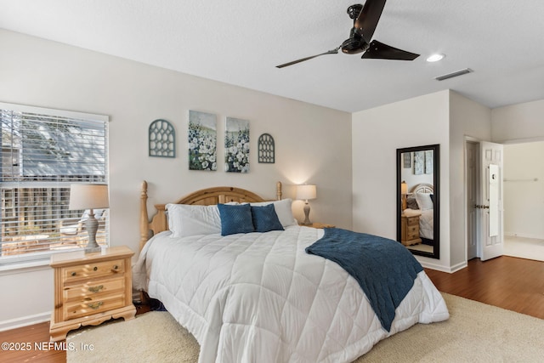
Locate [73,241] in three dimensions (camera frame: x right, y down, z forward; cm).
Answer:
(-199, 60, 288)

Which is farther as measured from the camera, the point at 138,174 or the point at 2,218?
the point at 138,174

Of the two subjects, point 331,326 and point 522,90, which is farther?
point 522,90

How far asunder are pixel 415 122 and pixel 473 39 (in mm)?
1877

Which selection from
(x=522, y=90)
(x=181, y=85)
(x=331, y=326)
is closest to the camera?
(x=331, y=326)

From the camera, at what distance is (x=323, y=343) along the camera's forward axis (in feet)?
5.93

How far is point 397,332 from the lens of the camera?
92.9 inches

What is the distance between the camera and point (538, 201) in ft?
20.8

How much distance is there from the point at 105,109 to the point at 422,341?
12.0 feet

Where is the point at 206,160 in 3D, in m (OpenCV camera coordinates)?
(-0.85, -0.27, 3.69)

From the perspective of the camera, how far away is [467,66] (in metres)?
3.37

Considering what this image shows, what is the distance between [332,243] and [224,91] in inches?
99.2

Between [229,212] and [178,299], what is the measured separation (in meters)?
1.09

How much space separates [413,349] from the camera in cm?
214

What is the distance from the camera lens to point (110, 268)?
8.45 feet

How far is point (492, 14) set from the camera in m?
2.33

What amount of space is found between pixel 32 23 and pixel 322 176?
4.11 meters

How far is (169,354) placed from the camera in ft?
6.93

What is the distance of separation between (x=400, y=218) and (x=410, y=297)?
8.15ft

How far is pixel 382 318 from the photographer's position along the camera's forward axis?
215 centimetres

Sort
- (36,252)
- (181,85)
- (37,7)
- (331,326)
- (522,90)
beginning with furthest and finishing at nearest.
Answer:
1. (522,90)
2. (181,85)
3. (36,252)
4. (37,7)
5. (331,326)

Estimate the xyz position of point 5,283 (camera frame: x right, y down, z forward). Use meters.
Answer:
(-2.35, 0.90, 2.53)

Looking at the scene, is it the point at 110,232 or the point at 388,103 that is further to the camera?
the point at 388,103
